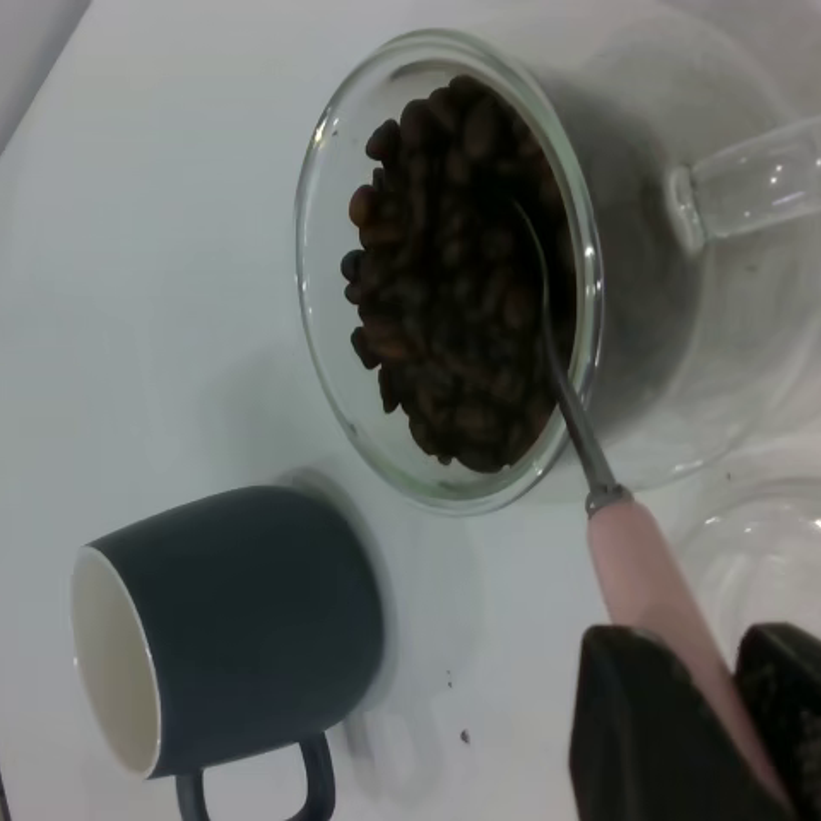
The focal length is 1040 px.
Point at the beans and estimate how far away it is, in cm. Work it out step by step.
Pixel: (447, 289)
Opposite edges: (432, 93), (486, 473)
Size in pixels = √((486 - 432)² + (473 - 93)²) = 384 px
Actual size ≈ 7.2 cm
Distance from the camera = focal length · actual size / size in pixels = 1040 · 7.2 / 384 = 19.5 cm
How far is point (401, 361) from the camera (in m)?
0.213
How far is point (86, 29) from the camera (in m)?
0.487
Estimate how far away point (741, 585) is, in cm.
24.0
